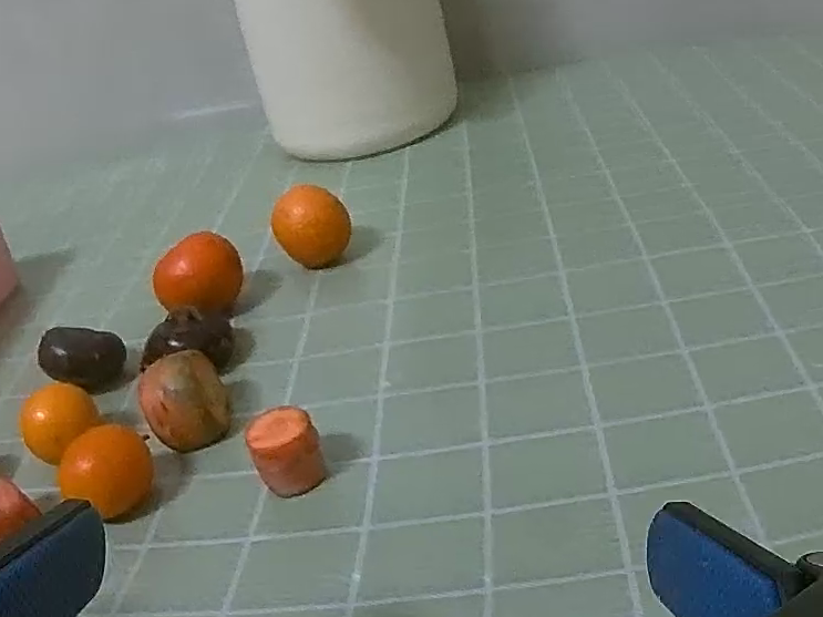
Prompt: What does the brown round fruit at pixel (186,405) measure across? [millimeters]
Response: I'd say 31 mm.

Prompt: Give the depth of the small orange at pixel (309,220) relative to the camera. [millimeters]
Response: Close to 372 mm.

Prompt: How much jaw opening does the small orange at pixel (309,220) require? [millimeters]
Response: 39 mm or so.

Prompt: Which one is more distant from the lens: the brown round fruit at pixel (186,405) or the orange-red fruit at pixel (198,270)?
Response: The orange-red fruit is further.

